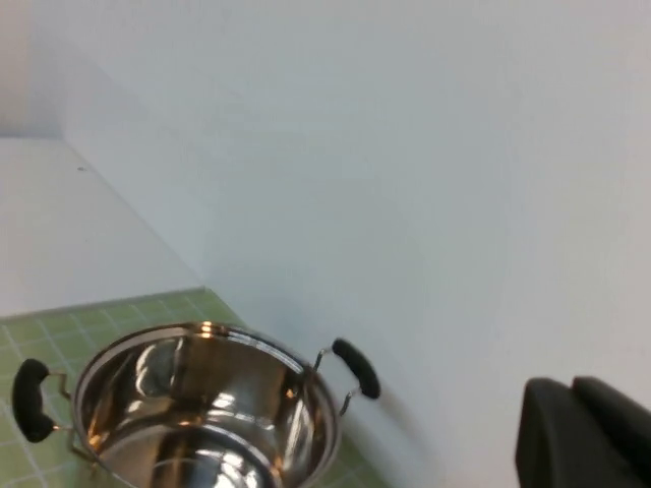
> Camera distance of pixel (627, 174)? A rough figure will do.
43 centimeters.
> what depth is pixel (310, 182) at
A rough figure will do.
68 centimeters.
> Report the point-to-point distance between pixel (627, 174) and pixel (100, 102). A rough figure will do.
85 centimeters.
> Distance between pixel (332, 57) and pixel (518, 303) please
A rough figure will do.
30 centimeters.
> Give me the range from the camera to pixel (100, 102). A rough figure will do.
102 centimeters.
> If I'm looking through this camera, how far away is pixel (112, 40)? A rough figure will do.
94 centimeters.
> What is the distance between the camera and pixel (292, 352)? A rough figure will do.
63 centimeters.
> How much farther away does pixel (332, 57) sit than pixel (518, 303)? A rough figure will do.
10 centimeters.
